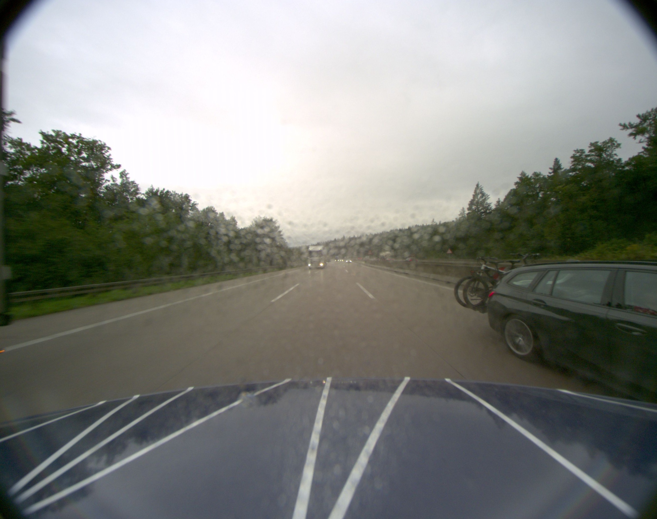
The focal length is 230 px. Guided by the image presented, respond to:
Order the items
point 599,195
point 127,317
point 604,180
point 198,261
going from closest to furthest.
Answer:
point 127,317 → point 198,261 → point 599,195 → point 604,180

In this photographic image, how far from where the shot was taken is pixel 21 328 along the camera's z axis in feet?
7.93

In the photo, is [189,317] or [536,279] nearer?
[536,279]

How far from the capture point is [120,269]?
45.1 ft

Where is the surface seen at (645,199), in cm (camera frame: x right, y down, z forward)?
(8068, -1610, 5900)

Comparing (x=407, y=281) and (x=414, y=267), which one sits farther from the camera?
(x=414, y=267)

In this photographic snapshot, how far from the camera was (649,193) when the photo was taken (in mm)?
58696

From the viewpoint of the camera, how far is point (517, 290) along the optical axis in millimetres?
4551

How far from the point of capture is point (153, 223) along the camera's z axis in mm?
20074

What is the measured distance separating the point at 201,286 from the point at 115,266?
4829 mm

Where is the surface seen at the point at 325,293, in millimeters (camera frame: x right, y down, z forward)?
(-191, 1516, 11241)

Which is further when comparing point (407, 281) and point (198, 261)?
point (198, 261)

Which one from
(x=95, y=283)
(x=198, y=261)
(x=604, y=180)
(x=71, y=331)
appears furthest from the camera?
(x=604, y=180)

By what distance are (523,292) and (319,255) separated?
34326 mm

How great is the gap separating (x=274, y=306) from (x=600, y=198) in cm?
8052

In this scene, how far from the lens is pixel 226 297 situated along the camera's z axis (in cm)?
1072

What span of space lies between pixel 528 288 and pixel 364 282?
11242mm

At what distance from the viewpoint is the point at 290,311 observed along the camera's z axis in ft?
24.7

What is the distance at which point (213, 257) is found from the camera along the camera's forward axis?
1308 inches

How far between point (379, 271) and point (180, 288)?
19.4 metres

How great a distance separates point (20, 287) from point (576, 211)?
204 feet

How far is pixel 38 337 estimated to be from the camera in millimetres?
5510

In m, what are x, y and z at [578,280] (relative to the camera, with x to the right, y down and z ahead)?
(4.16, 0.31, 3.86)
